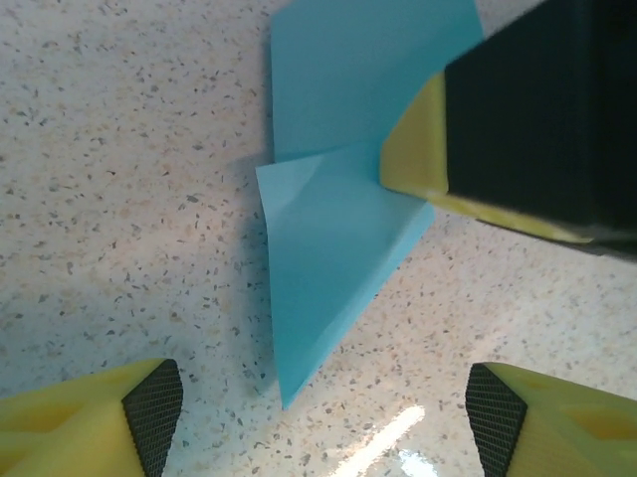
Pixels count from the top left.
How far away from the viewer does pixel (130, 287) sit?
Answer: About 152 mm.
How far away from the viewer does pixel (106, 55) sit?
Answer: About 178 mm.
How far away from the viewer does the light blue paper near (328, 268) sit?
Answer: About 146 mm.
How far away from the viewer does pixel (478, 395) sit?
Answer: About 87 mm.
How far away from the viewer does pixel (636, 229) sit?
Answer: About 83 mm.
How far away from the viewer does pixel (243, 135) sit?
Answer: About 191 mm.
